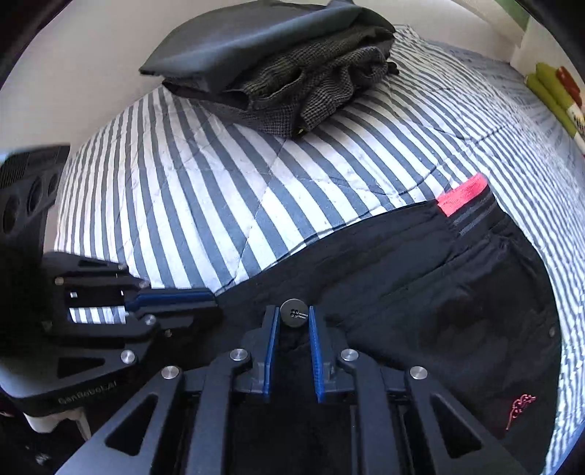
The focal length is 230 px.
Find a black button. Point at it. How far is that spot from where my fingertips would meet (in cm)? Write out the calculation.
Where the fingertips would meet: at (295, 315), depth: about 12.9 cm
Black button: at (294, 311), depth: about 12.6 cm
Ahead = object depth - fingertip depth = 12.6 - 12.9 = -0.3 cm
Right of the fingertips: about 0.0 cm
Down from the fingertips: about -0.3 cm
Straight-line distance = sqrt(ahead^2 + right^2 + down^2) = sqrt((-0.3)^2 + 0.0^2 + (-0.3)^2) = 0.4 cm
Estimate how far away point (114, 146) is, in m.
0.226
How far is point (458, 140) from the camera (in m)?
0.165
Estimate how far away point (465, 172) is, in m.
0.154
